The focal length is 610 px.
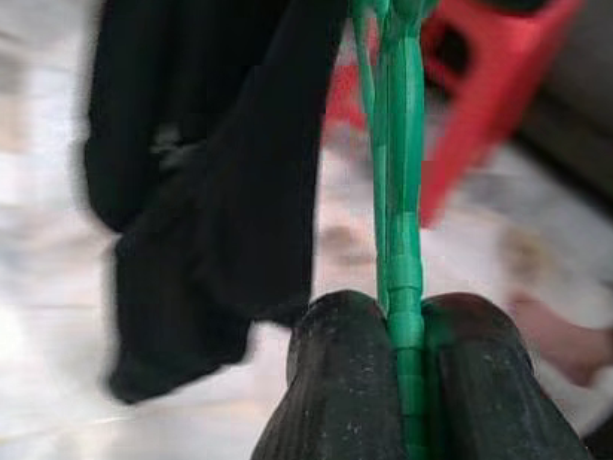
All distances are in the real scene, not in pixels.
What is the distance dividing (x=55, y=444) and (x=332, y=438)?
88.0 cm

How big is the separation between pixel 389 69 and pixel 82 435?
86.4 cm

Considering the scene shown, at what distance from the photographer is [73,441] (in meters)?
0.831

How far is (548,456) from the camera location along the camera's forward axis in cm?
5.7

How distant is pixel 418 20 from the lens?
0.337 ft

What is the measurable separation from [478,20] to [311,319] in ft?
3.367

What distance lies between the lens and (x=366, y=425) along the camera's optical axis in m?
0.060

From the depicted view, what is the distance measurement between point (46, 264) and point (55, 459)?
306mm

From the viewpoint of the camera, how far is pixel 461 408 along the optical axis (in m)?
0.062

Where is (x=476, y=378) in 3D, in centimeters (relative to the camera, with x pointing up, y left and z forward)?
(-1.7, -1.9, 6.5)

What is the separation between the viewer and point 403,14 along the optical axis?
4.01 inches

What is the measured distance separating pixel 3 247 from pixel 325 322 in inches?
39.48

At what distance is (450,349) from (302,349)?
0.78 inches

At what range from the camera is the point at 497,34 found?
3.221 feet

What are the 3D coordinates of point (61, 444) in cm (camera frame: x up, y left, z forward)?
(-29.3, 33.3, 82.5)

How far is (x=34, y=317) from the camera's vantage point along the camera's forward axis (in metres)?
0.914

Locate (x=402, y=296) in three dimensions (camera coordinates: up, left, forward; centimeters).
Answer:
(-1.0, -1.4, 8.6)

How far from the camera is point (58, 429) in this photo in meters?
0.835
